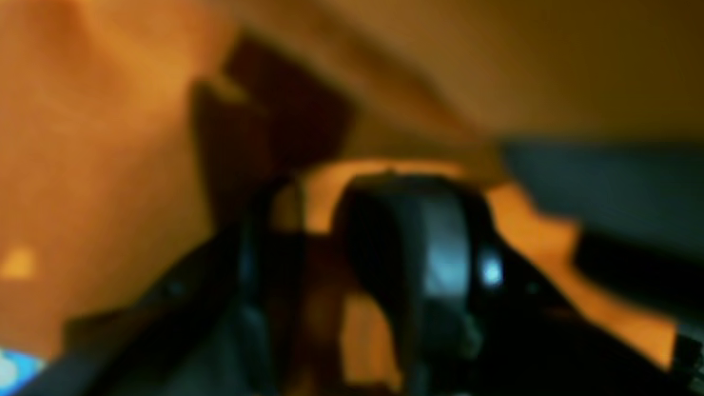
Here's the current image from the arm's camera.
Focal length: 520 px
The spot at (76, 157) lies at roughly 9.4cm from the camera.
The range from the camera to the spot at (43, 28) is 9.1cm.
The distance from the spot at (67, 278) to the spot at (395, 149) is 6.7cm.
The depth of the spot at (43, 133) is 9.3cm.
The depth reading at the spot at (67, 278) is 9.7cm.
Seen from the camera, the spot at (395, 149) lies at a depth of 10.5cm.
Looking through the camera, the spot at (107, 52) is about 9.4cm away.
